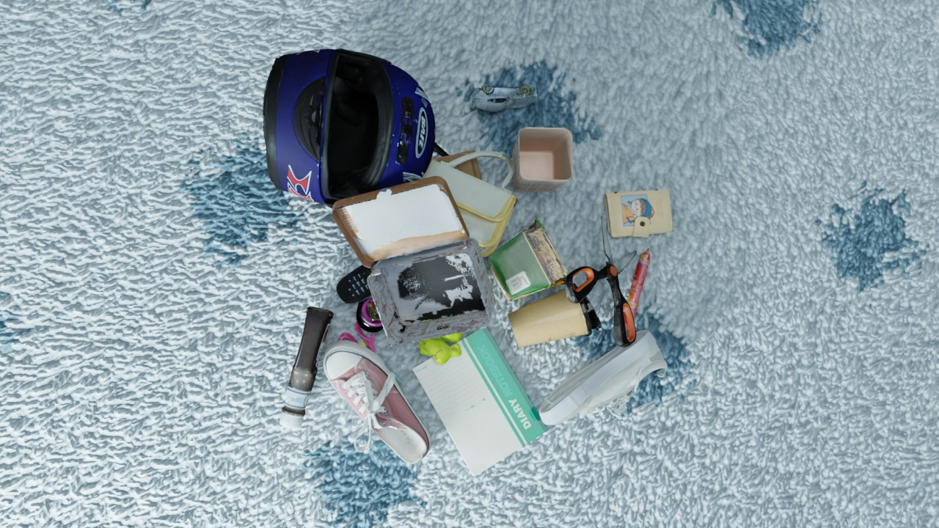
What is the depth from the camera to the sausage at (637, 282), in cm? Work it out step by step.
Opposite edges: (648, 249), (631, 314)
Actual size across the line of sight ≈ 11.7 cm
Size in the image = √((648 − 631)² + (314 − 249)²) = 67 px
Focal length ≈ 670 px
Distance = focal length × actual size / size in the image = 670 × 11.7 / 67 = 117.0 cm
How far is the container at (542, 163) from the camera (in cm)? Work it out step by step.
Opposite edges: (542, 127), (542, 192)
Actual size across the line of sight ≈ 11.0 cm
Size in the image = 192 − 127 = 65 px
Distance = focal length × actual size / size in the image = 670 × 11.0 / 65 = 113.4 cm
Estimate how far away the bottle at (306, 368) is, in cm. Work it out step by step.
Opposite edges: (321, 308), (288, 428)
Actual size across the line of sight ≈ 20.2 cm
Size in the image = √((321 − 288)² + (428 − 308)²) = 124 px
Distance = focal length × actual size / size in the image = 670 × 20.2 / 124 = 109.1 cm
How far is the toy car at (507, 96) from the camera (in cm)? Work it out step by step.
Opposite edges: (470, 98), (537, 99)
Actual size across the line of sight ≈ 11.8 cm
Size in the image = √((537 − 470)² + (99 − 98)²) = 67 px
Distance = focal length × actual size / size in the image = 670 × 11.8 / 67 = 118.0 cm
